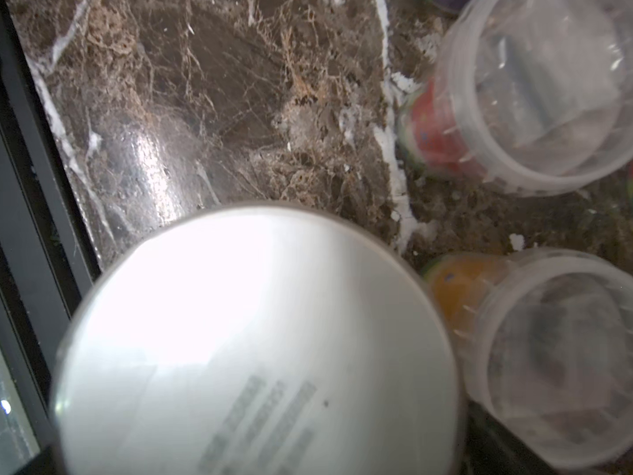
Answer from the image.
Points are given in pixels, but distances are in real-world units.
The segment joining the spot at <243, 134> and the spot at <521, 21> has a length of 114 millimeters.
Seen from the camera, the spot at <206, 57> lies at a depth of 142 millimeters.
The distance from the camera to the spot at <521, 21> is 99 millimeters.
